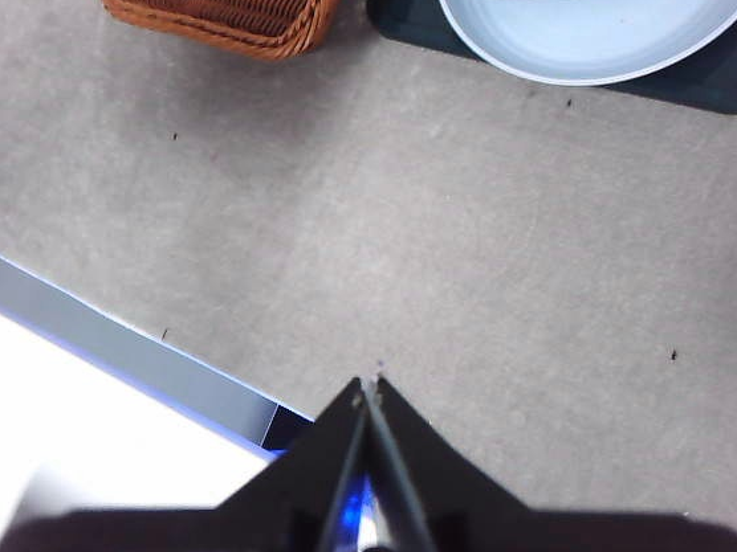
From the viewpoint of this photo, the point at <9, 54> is 56.6cm away.
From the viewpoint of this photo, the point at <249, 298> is 43.9cm away.
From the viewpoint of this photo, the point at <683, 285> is 34.1cm away.
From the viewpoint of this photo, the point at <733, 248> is 33.5cm away.
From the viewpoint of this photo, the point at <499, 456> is 36.3cm away.
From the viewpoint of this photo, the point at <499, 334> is 37.3cm away.
